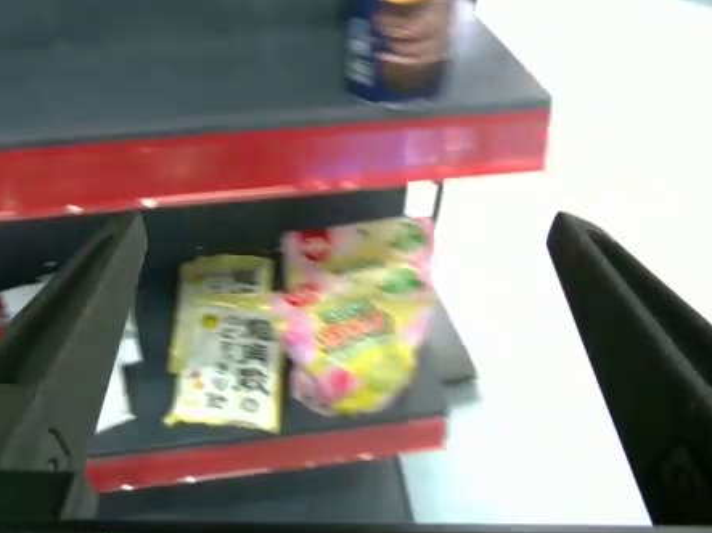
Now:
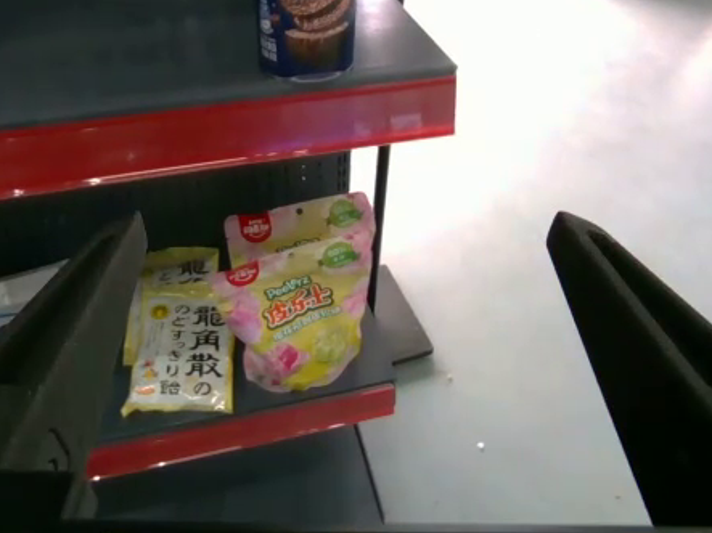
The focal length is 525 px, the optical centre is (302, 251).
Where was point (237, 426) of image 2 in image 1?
[279, 446]
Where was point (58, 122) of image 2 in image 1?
[133, 138]
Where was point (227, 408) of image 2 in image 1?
[273, 427]
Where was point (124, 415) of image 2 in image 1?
[168, 425]
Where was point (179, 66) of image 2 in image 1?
[258, 83]
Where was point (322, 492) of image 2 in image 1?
[357, 514]
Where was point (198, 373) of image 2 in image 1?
[245, 388]
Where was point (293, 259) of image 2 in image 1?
[353, 282]
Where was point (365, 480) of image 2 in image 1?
[402, 507]
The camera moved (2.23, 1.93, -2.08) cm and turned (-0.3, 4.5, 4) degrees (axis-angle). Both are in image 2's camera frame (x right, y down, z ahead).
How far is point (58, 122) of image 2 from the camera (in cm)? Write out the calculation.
Same point in image 1: (133, 138)
Lens distortion: small
Without the rotation = (133, 138) rotated by (0.3, -4.5, -4) degrees = (78, 146)
Parallax in y = 146 - 122 = 24 px
Pixels from centre = 146 - 251 = -105 px
Depth = (focal length × move down - pixels from centre × move ahead) / parallax = (525 × 1.93 - (-105) × (-2.08)) / 24 = (1013.25 - 218.4) / 24 = 794.85 / 24 = 33.1 cm
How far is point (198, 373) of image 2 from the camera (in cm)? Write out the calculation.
Same point in image 1: (245, 388)
Lens distortion: small
Without the rotation = (245, 388) rotated by (0.3, -4.5, -4) degrees = (213, 392)
Parallax in y = 392 - 373 = 19 px
Pixels from centre = 392 - 251 = 141 px
Depth = (focal length × move down - pixels from centre × move ahead) / parallax = (525 × 1.93 - 141 × (-2.08)) / 19 = (1013.25 - (-293.28)) / 19 = 1306.53 / 19 = 68.8 cm
